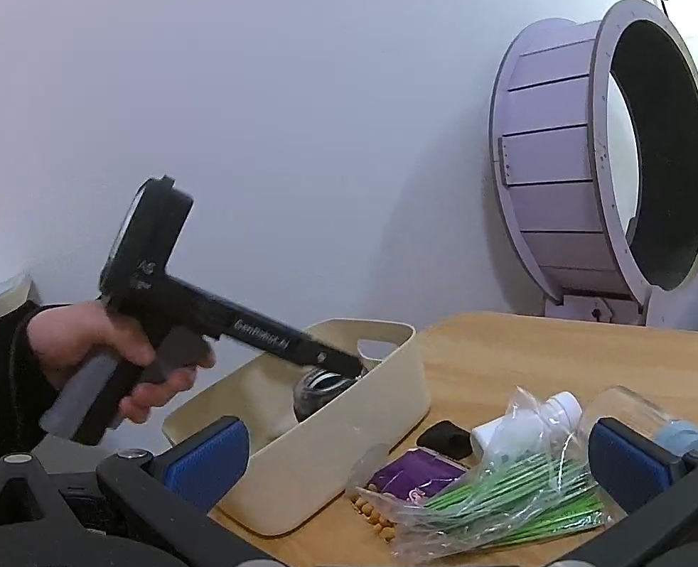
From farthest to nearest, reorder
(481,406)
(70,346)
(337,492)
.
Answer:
(481,406), (337,492), (70,346)

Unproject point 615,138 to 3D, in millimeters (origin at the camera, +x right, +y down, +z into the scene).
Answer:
(872, -490, 1555)

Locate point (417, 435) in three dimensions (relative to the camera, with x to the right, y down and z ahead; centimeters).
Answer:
(5.2, 11.9, 40.1)

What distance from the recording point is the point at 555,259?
1.164 metres

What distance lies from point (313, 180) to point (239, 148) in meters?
0.170

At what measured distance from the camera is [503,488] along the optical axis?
269 mm

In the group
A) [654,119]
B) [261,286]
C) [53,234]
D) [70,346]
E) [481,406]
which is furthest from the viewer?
[654,119]

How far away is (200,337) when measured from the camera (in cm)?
32.9

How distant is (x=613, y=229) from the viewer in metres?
0.983

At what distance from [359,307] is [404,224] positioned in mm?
216

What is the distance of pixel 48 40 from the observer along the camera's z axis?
727 millimetres

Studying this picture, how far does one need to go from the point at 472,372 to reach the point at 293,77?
2.501 ft

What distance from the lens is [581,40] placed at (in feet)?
3.263

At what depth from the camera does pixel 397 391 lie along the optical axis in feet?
1.287

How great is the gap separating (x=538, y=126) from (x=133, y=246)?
971mm

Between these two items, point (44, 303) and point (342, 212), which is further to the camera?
point (342, 212)

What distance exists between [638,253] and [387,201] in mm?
836

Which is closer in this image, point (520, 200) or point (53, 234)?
point (53, 234)

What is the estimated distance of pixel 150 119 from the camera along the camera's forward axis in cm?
85.7

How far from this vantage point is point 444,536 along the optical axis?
0.847 ft

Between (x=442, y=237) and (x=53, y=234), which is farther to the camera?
(x=442, y=237)

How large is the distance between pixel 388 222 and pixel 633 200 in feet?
3.239

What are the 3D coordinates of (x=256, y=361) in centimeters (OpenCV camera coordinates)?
(-8.3, 6.9, 46.9)
